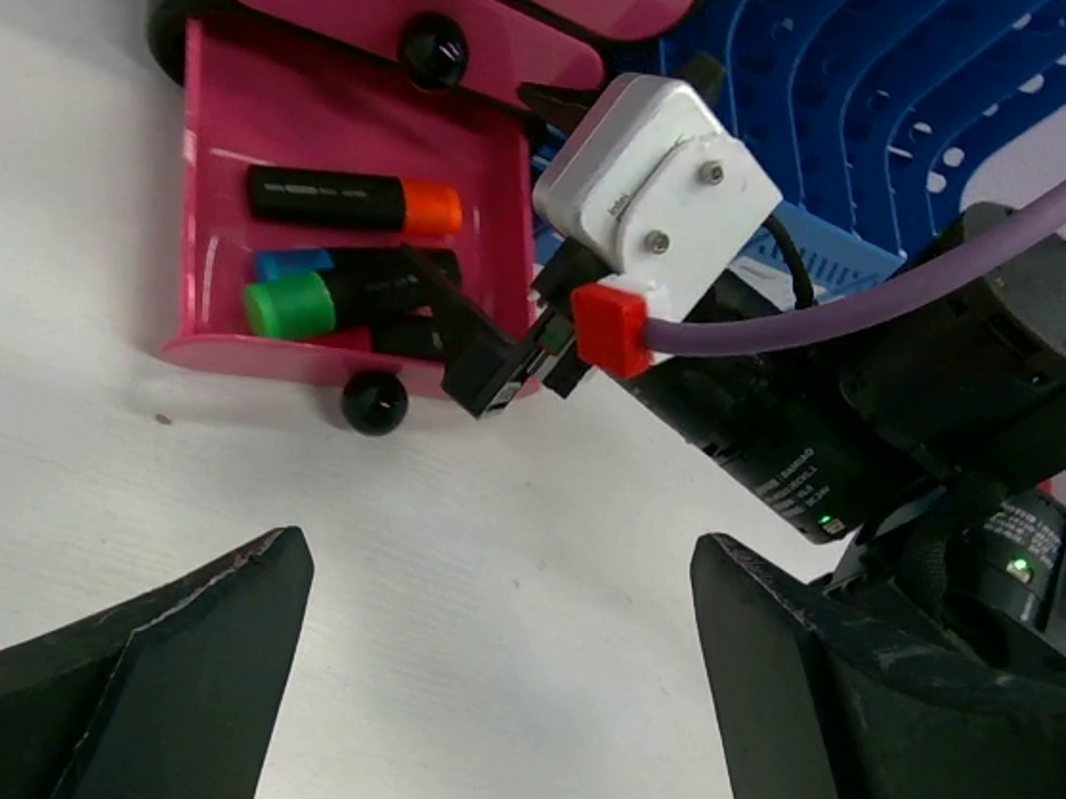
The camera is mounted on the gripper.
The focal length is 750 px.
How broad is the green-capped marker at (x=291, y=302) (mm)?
35 millimetres

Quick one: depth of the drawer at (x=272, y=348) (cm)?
30.2 centimetres

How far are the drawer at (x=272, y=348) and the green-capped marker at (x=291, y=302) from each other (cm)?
2.2 centimetres

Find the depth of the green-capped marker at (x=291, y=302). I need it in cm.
30.8 centimetres

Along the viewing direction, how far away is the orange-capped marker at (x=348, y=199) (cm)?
35.1 centimetres

